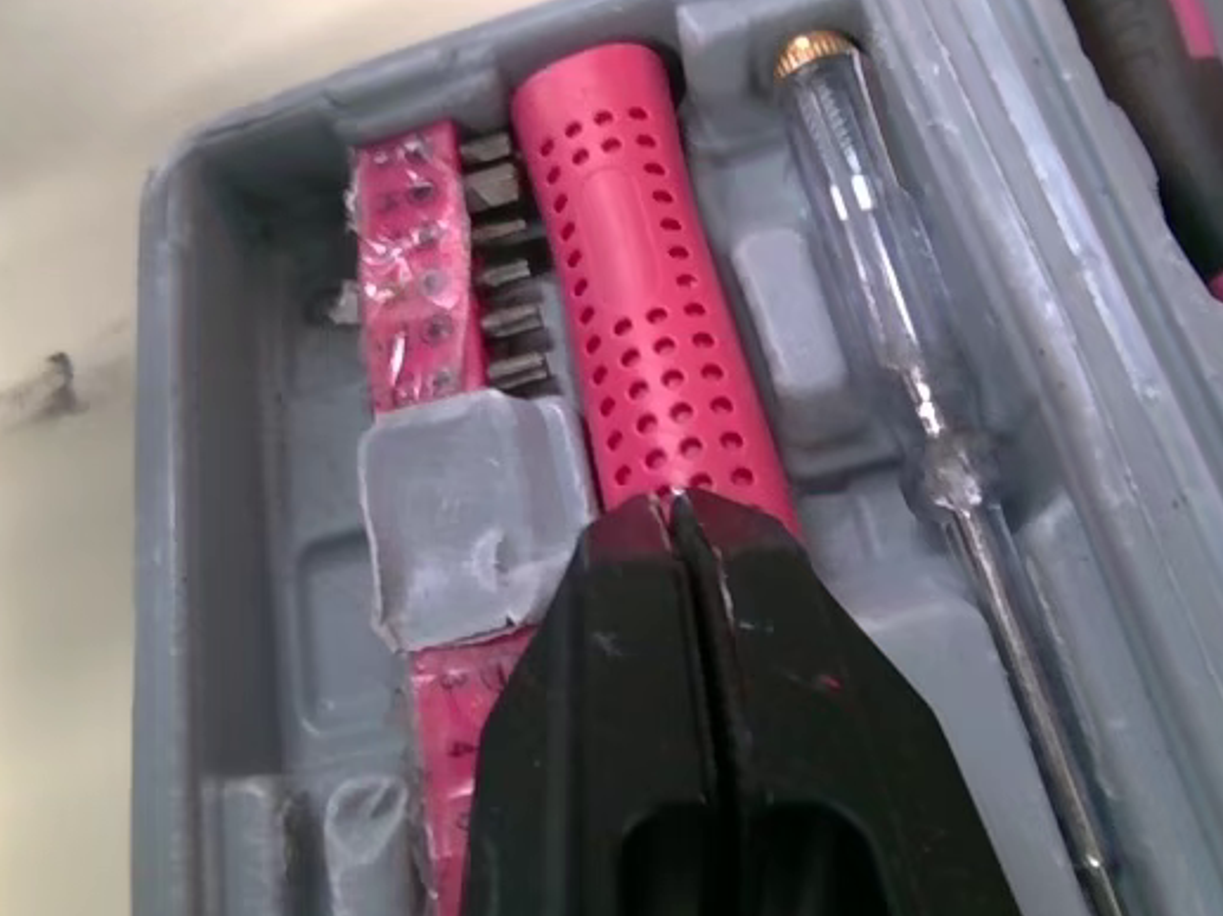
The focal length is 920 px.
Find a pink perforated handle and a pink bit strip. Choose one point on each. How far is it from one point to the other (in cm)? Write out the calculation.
Pink perforated handle: at (644, 315), depth ≈ 11.2 cm
Pink bit strip: at (422, 306), depth ≈ 11.9 cm
Offset across the image ≈ 2.8 cm
Depth offset = 11.9 − 11.2 = 0.7 cm
Total distance = √(offset across the image² + depth offset²) = √(2.8² + 0.7²) = 2.9 cm
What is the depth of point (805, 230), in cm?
11.7
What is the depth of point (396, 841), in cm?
9.9
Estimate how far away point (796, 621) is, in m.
0.073
